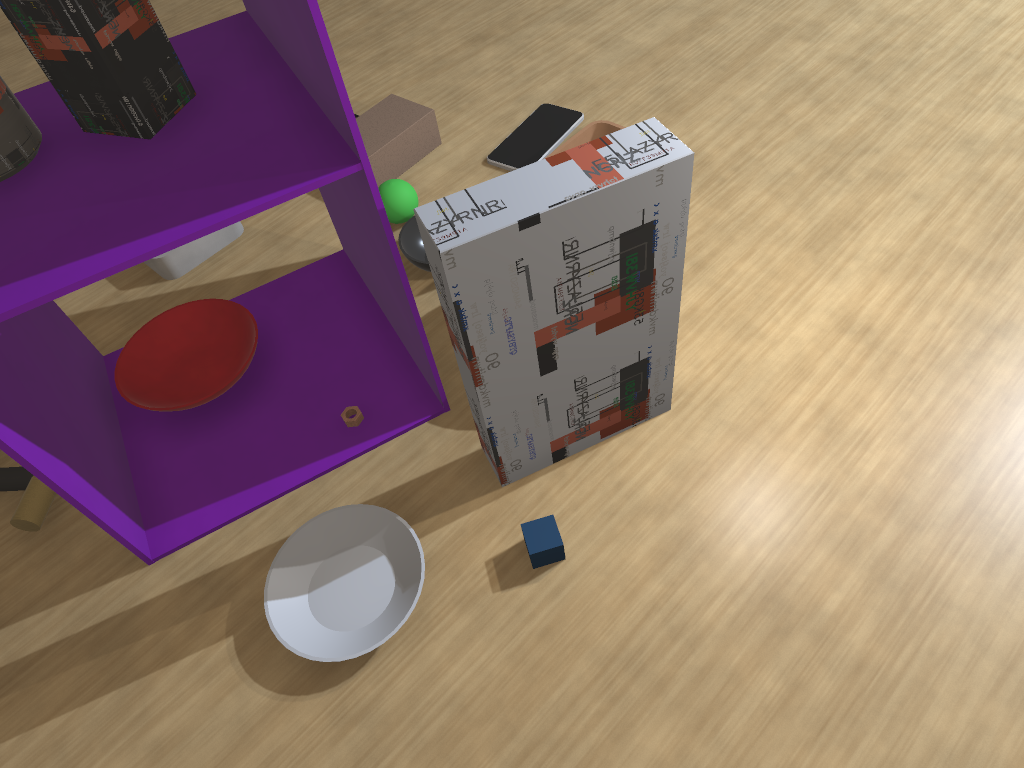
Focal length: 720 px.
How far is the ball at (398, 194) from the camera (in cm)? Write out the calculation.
Physical span ≈ 5.3 cm
Edge pixels: (393, 179), (406, 220)
Apparent span = √((406 - 393)² + (220 - 179)²) = 43 px
Depth = focal length · physical span / apparent span = 720 · 5.3 / 43 = 88.7 cm
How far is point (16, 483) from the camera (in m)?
0.736
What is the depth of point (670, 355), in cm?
64.6
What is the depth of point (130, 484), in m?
0.726
